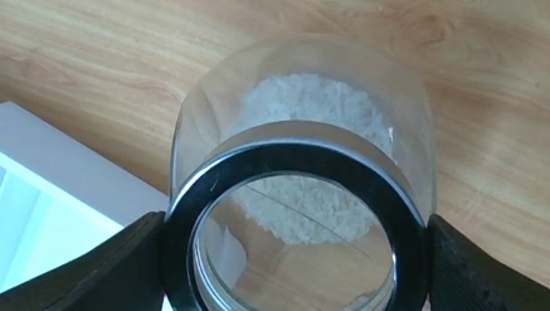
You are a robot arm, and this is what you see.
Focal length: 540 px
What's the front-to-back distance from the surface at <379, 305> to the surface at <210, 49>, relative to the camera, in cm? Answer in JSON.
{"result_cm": 10.2}
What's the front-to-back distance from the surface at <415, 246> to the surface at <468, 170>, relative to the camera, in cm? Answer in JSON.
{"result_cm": 9.9}
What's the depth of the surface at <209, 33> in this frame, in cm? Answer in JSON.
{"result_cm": 23.5}
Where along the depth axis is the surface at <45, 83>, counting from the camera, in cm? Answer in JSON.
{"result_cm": 25.9}
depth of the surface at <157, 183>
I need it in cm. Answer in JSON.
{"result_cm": 25.9}
